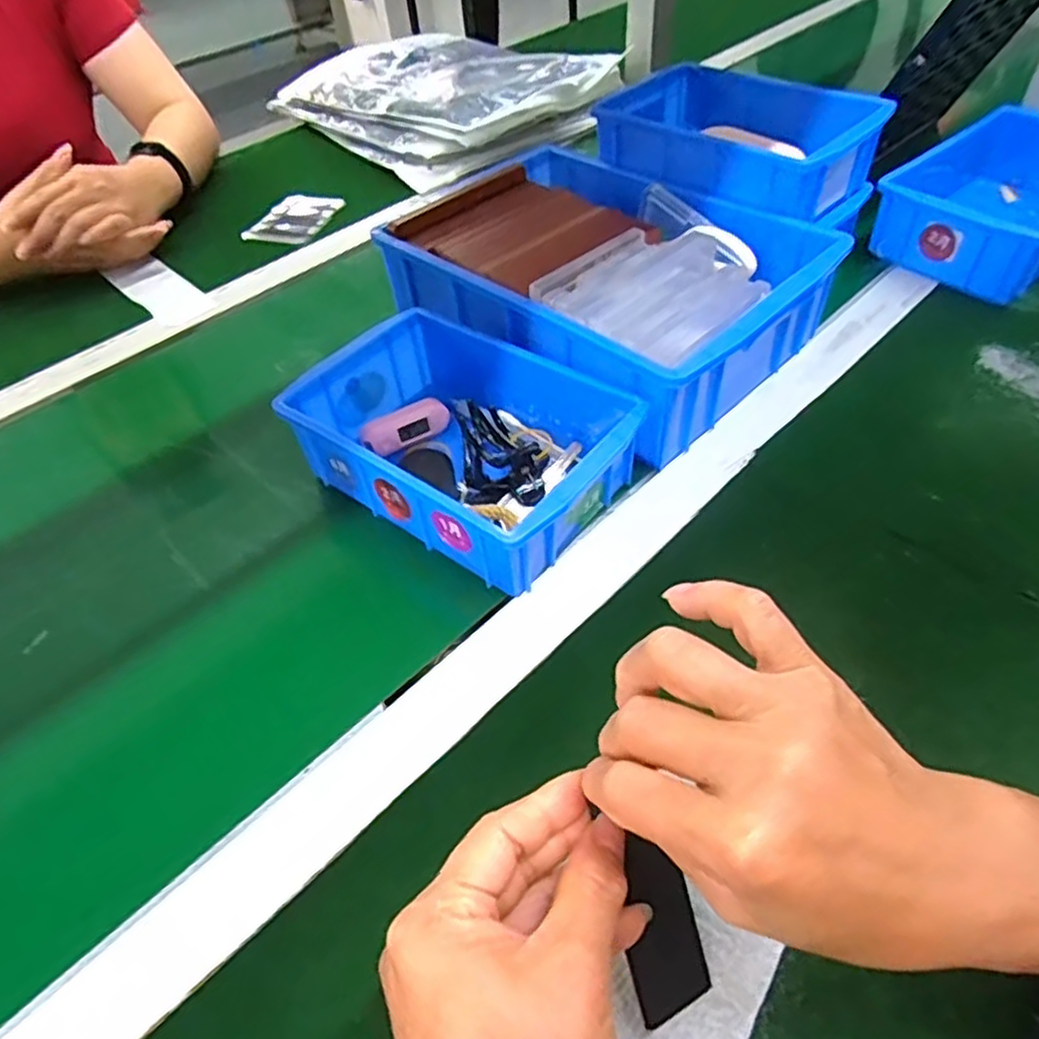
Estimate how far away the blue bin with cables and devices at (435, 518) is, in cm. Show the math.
Endpoints: (328, 356), (593, 519)
Real size ~ 19.6 cm
Size in the image = sqrt((593 - 328)**2 + (519 - 356)**2) = 311 px
Focal length ~ 710 px
Depth = focal length * real size / size in the image = 710 * 19.6 / 311 = 44.7 cm
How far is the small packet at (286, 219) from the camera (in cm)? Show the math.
Endpoints: (241, 238), (344, 200)
Real size ~ 11.3 cm
Size in the image = sqrt((344 - 241)**2 + (238 - 200)**2) = 110 px
Depth = focal length * real size / size in the image = 710 * 11.3 / 110 = 72.9 cm
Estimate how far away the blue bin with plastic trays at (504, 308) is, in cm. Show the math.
Endpoints: (374, 236), (850, 248)
Real size ~ 35.7 cm
Size in the image = sqrt((850 - 374)**2 + (248 - 236)**2) = 476 px
Depth = focal length * real size / size in the image = 710 * 35.7 / 476 = 53.3 cm
